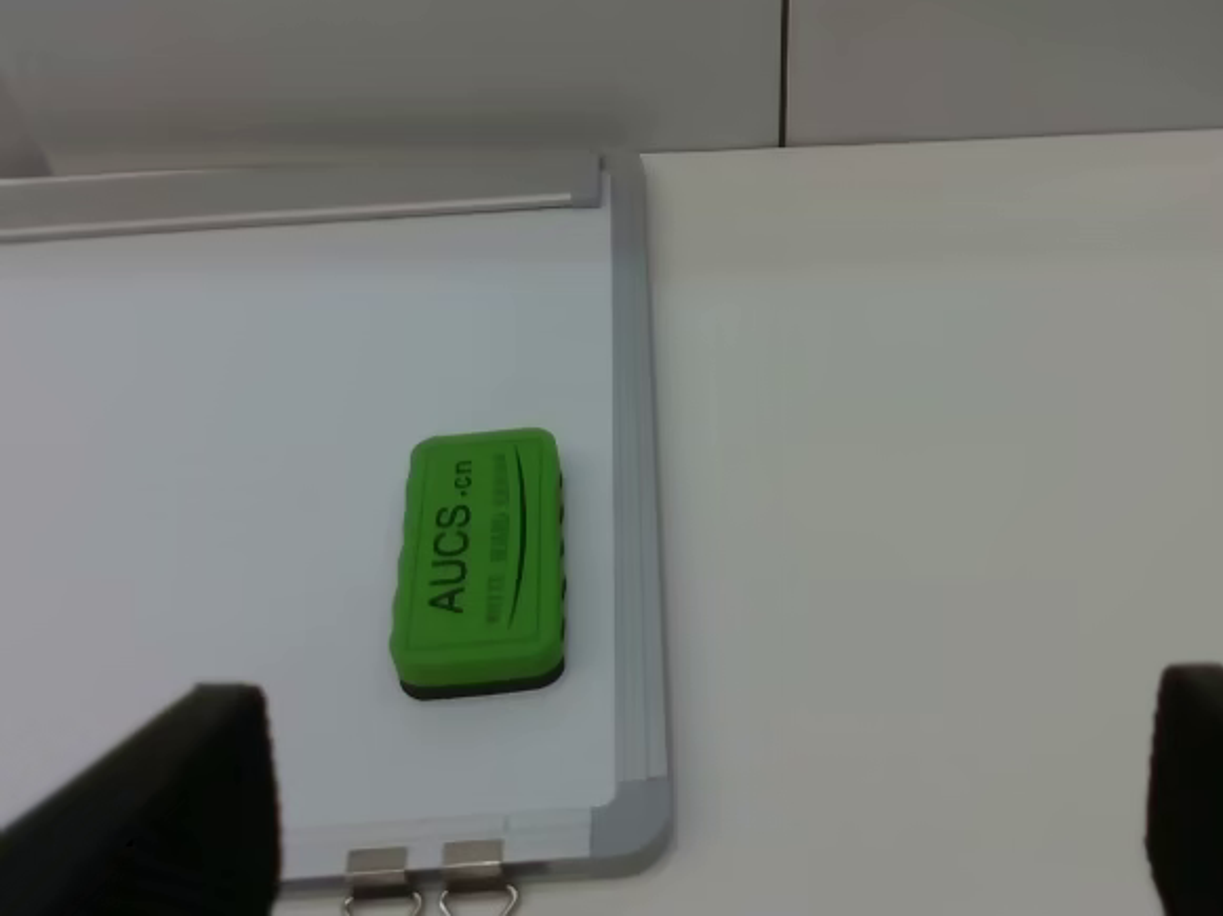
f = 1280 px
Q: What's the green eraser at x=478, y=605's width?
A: Maybe 56 millimetres.
